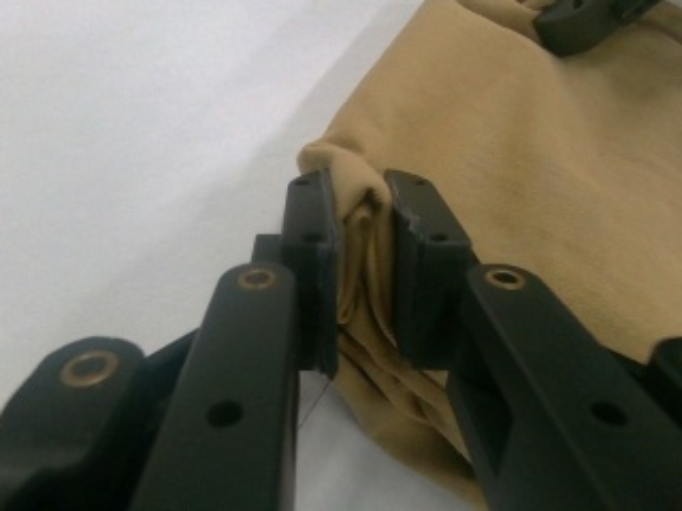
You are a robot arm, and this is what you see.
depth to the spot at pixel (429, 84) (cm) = 12.6
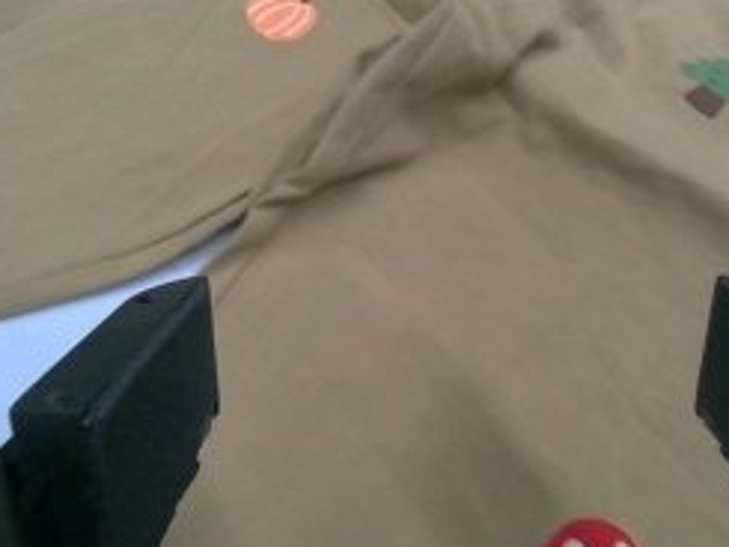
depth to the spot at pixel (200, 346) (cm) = 9.6
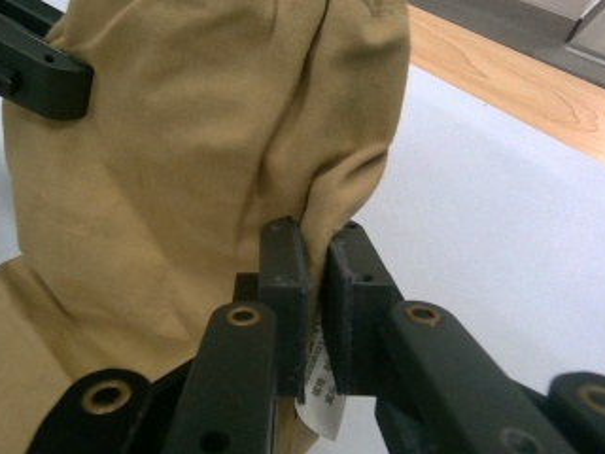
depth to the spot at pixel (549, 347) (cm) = 18.9
